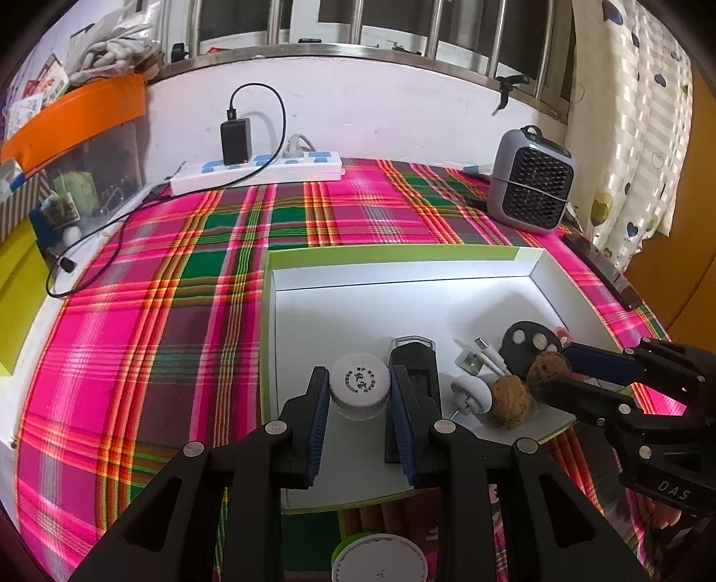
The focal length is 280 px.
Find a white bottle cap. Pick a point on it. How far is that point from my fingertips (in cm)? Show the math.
Where the fingertips would meet: pixel (357, 375), depth: about 13.1 cm
White bottle cap: pixel (359, 376), depth: about 11.4 cm
Ahead = object depth - fingertip depth = 11.4 - 13.1 = -1.7 cm
Right of the fingertips: about 0.1 cm
Down from the fingertips: about -0.4 cm
Straight-line distance = sqrt(ahead^2 + right^2 + down^2) = sqrt((-1.7)^2 + 0.1^2 + (-0.4)^2) = 1.7 cm
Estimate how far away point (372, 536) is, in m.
0.07
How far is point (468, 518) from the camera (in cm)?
4.3
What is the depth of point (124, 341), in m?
0.15
